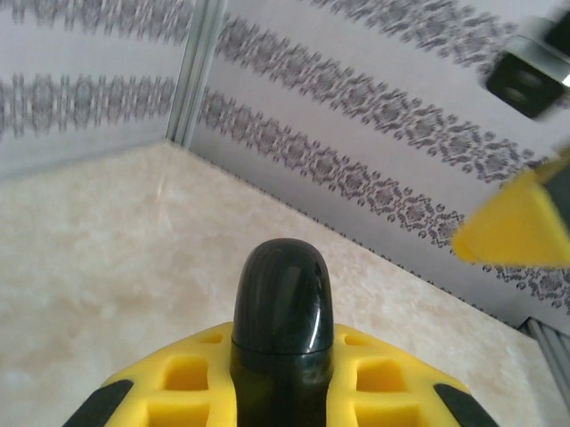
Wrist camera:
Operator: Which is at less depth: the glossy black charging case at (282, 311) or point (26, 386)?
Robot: The glossy black charging case at (282, 311).
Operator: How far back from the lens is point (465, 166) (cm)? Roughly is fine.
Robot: 55 centimetres.
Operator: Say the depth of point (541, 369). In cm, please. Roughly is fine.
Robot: 47 centimetres.
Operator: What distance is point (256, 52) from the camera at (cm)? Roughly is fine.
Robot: 61 centimetres.
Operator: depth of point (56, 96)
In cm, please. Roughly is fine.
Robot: 44 centimetres.
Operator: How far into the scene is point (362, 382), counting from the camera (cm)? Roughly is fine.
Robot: 7 centimetres.
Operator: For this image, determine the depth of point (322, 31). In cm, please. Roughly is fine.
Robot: 56 centimetres.
